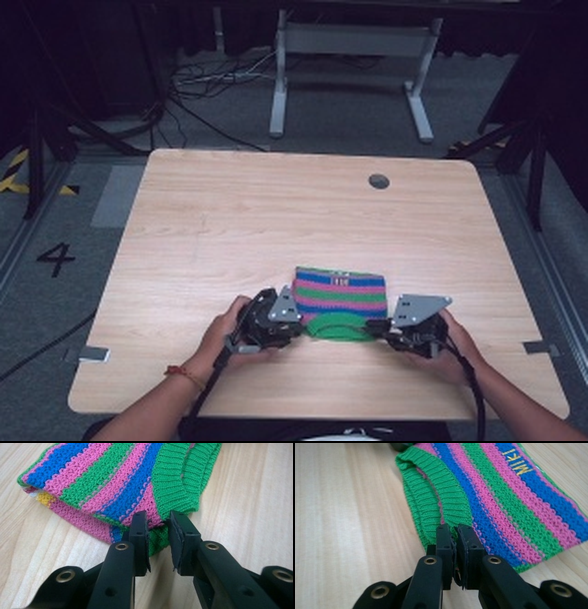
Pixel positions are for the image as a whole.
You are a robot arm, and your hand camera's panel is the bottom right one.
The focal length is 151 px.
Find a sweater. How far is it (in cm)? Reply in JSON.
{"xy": [502, 495], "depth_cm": 11.6}
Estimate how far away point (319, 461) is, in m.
0.148
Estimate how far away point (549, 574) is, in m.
0.118
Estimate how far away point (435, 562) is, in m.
0.066
